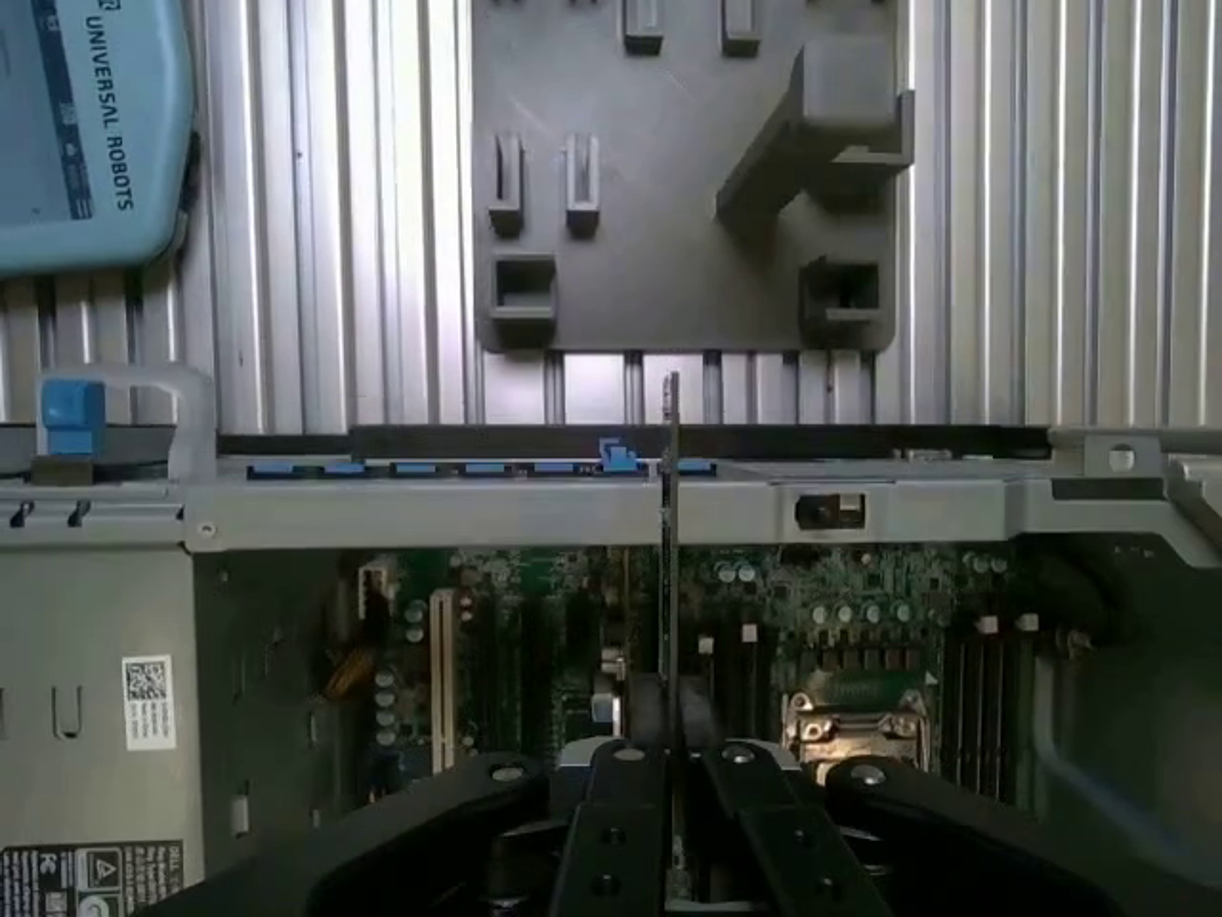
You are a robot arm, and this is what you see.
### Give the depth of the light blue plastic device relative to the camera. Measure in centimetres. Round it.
around 32 cm

